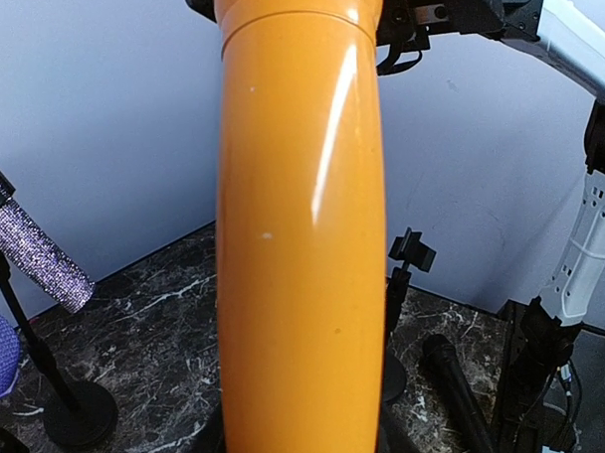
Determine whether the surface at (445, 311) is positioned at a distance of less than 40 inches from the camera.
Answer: yes
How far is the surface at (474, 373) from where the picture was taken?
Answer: 18.0 inches
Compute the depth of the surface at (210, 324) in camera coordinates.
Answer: 20.9 inches
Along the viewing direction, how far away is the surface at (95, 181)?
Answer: 21.9 inches
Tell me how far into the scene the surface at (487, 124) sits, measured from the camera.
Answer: 21.2 inches
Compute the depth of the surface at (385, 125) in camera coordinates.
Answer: 25.2 inches
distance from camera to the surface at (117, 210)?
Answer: 24.4 inches
